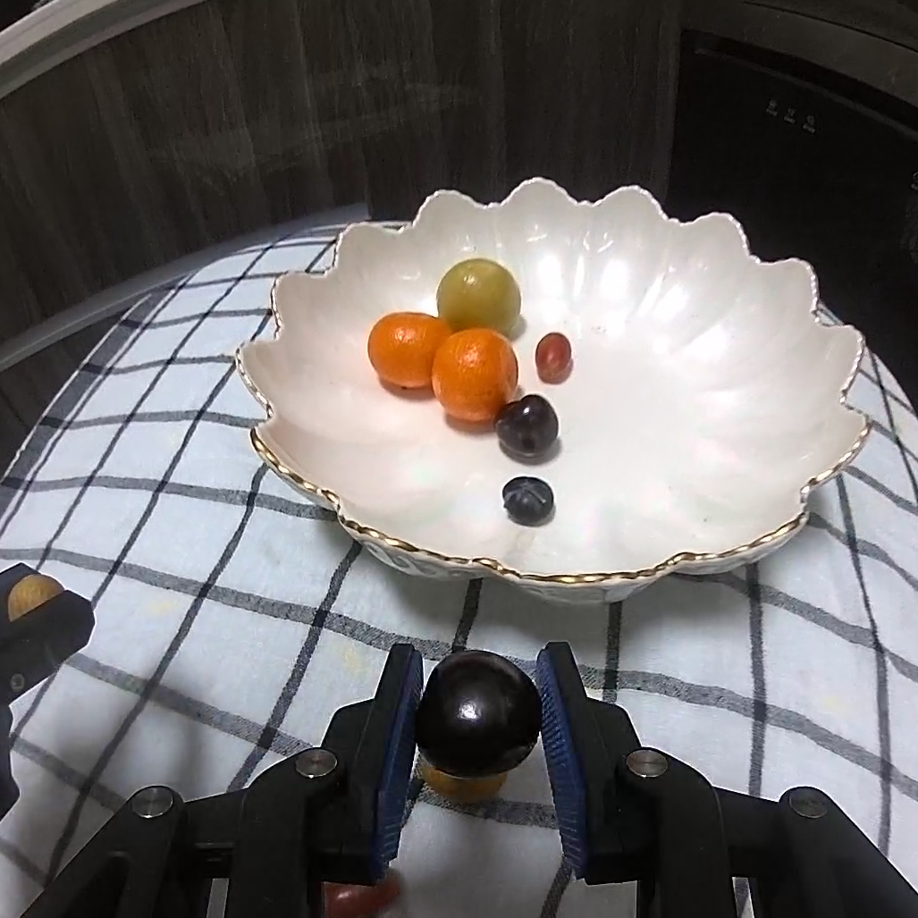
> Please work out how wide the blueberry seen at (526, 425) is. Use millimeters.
28 millimeters
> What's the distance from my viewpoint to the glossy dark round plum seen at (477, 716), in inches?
4.1 inches
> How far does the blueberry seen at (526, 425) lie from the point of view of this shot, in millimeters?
238 millimeters
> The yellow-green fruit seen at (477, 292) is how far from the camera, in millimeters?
279 millimeters
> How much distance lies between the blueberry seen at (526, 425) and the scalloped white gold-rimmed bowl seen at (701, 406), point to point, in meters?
0.100 meters
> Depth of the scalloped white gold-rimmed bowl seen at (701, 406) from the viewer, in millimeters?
267 millimeters
